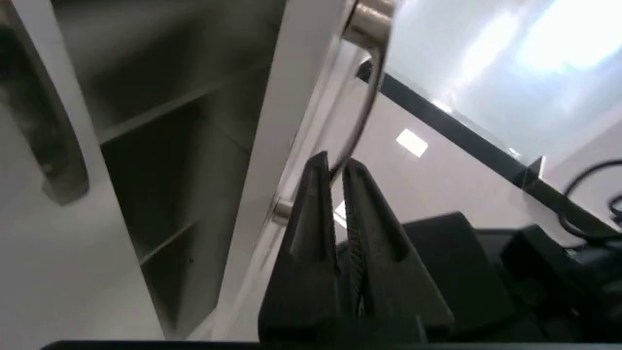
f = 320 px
What is the distance between the camera and the surface at (432, 235) (millimeters)? Use a full sentence.
=> The surface at (432, 235) has a depth from the camera of 225 millimetres.
What is the depth value of the surface at (465, 238) (millimeters)? Use a full sentence.
=> The distance between the lens and the surface at (465, 238) is 217 millimetres.
Depth estimate for the surface at (463, 227), please. I need it in millimeters. Use a full sentence.
=> In camera coordinates, the surface at (463, 227) has a depth of 221 millimetres.
If I drew a straight line from the surface at (465, 238) to the surface at (432, 235), how long would it be (millimeters)? Use a full sentence.
=> The straight-line distance between the surface at (465, 238) and the surface at (432, 235) is 21 millimetres.
